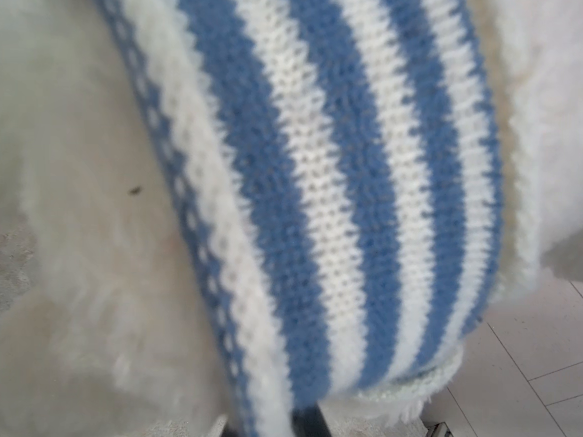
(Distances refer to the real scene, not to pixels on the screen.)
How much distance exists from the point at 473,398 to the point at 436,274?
2.243 feet

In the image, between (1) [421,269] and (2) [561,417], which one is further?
(2) [561,417]

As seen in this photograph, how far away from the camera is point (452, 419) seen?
0.636m

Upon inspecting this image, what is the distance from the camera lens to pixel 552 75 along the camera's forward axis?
0.216 feet

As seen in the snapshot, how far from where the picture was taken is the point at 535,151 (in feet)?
0.207

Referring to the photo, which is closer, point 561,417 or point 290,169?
point 290,169

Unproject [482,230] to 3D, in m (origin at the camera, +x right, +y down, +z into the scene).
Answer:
(0.035, 0.002, 0.065)

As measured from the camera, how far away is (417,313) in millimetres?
65

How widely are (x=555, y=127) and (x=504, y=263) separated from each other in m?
0.026

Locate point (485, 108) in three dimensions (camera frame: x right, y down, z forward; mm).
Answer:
(33, -18, 59)

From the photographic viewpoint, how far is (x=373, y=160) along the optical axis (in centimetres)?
5.3

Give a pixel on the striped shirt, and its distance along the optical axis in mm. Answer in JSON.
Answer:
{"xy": [329, 149], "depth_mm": 51}

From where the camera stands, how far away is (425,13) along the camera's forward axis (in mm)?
55

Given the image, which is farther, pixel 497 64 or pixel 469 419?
pixel 469 419

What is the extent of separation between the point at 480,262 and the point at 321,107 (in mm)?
44

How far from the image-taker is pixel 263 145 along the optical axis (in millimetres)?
48

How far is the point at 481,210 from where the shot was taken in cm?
6.3

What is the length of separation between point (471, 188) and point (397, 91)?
0.071 feet
